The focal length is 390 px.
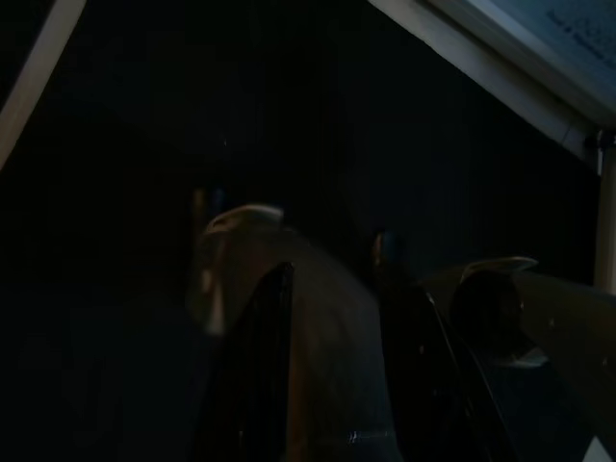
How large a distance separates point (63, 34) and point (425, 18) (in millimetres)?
556

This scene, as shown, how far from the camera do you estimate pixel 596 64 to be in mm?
672

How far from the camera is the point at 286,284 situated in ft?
0.307

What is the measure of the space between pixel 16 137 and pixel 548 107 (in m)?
0.899

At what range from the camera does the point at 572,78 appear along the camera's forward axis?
0.715 metres

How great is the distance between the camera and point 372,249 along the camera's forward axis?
2.198ft

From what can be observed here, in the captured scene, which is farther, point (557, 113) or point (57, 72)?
point (557, 113)

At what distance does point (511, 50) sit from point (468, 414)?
0.795 metres

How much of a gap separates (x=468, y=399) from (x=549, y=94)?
888 mm

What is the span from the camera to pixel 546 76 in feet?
2.386

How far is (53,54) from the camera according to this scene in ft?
1.648

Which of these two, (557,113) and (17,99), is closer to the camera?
(17,99)

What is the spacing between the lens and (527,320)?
0.958 ft

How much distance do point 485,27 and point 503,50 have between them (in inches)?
2.74

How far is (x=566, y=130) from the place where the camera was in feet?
2.637

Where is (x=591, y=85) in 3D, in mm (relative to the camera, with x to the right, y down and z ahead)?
(517, -268, 717)

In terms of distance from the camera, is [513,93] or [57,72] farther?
[513,93]

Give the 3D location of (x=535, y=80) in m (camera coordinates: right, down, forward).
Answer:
(0.432, -0.289, 0.747)

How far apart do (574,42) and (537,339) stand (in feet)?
1.936

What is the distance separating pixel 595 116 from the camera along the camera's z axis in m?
0.797

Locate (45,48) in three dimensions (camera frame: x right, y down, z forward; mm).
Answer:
(-335, -232, 498)
